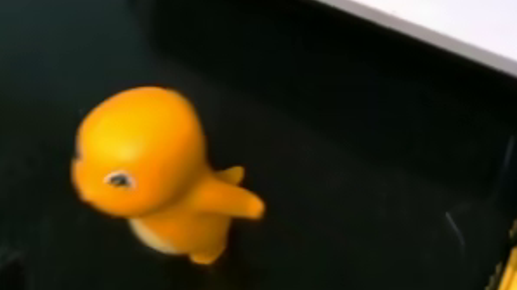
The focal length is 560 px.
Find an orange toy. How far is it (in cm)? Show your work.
Pixel: (148, 181)
Opposite edges: (122, 216), (203, 138)
Apparent span = √((203 - 122)² + (216 - 138)²) = 112 px
True span ≈ 5.7 cm
Depth = focal length · true span / apparent span = 560 · 5.7 / 112 = 28.5 cm
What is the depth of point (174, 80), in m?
0.473
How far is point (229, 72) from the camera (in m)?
0.473
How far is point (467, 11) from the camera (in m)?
0.358
